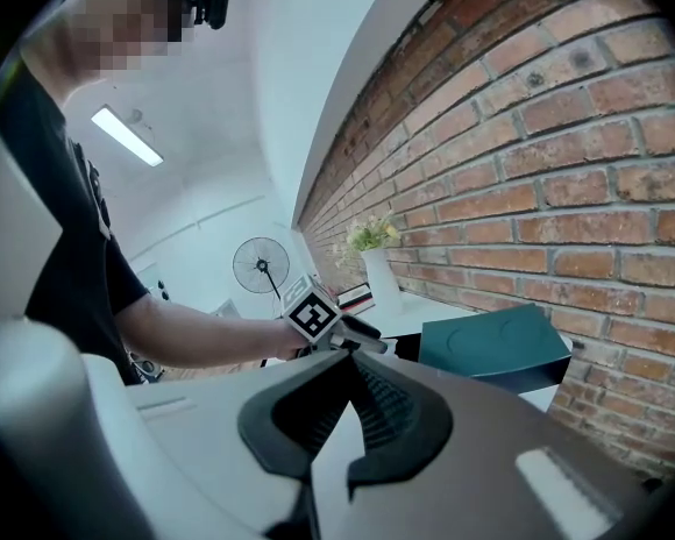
1. Pixel x=343, y=336 is how far from the camera?
28cm
2. What's the depth of pixel x=218, y=170 in this frame?
254cm
3. What's the camera depth reading for pixel x=346, y=275?
142cm
4. Find the depth of pixel x=327, y=190.
104cm
5. Find the distance between pixel x=254, y=289 and the camera.
251cm
